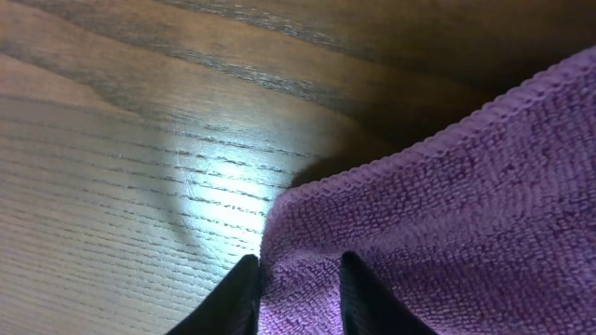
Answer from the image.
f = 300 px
Is the purple cloth at pixel (447,214) positioned less than 9 centimetres from the arm's fingertips?
A: Yes B: No
A
